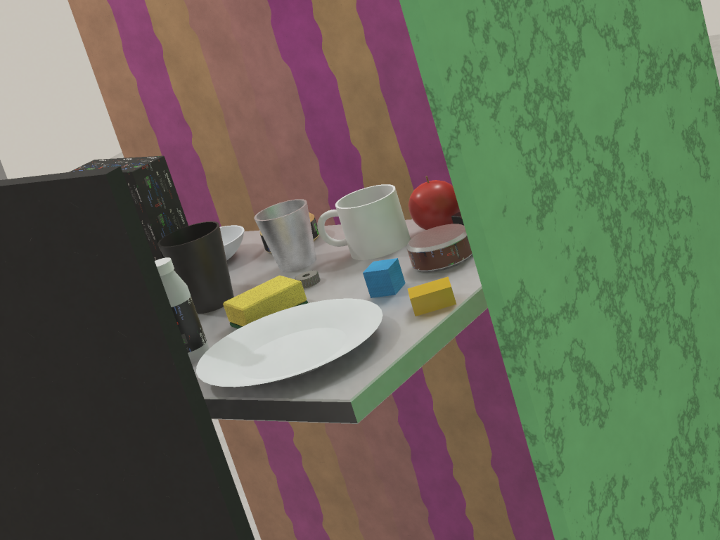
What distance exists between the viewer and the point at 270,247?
2.12m

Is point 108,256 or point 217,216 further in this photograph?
point 217,216

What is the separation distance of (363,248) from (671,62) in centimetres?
52.7

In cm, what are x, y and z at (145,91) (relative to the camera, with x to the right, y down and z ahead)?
(-39.4, -32.8, 278.1)

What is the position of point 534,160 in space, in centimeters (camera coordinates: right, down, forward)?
(17.2, -10.8, 149.7)

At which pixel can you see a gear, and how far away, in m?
[309, 278], 2.033 m

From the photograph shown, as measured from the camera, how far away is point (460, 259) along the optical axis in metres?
1.94

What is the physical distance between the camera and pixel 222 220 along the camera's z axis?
2.81m

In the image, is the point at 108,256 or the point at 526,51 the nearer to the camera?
the point at 108,256

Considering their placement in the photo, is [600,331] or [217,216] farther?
[217,216]

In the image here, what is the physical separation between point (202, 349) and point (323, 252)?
1.088ft

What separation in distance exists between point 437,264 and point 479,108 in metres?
0.53

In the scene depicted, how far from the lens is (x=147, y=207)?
2066 mm

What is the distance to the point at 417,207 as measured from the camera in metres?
2.07

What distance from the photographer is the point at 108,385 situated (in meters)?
1.49

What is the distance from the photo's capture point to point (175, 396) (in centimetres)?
143.5

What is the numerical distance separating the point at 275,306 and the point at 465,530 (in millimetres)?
1009

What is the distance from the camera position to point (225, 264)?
2064 millimetres

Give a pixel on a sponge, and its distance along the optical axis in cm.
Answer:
(264, 301), 193.5 cm
